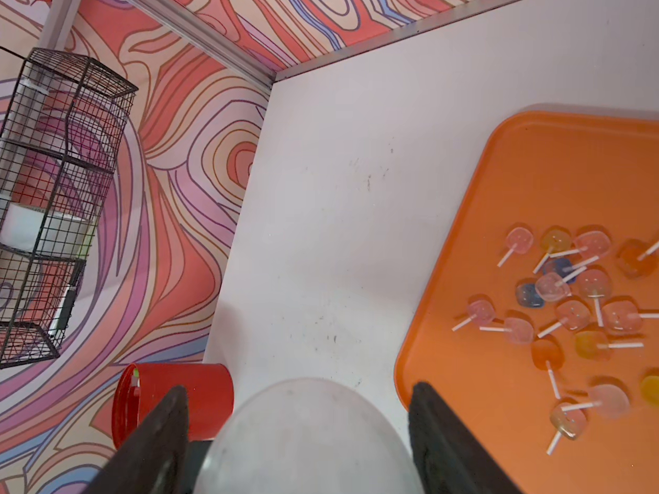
Question: How far off is the orange tray at (605, 173) from the hand's fingertips, in metres? Number only.
Answer: 0.346

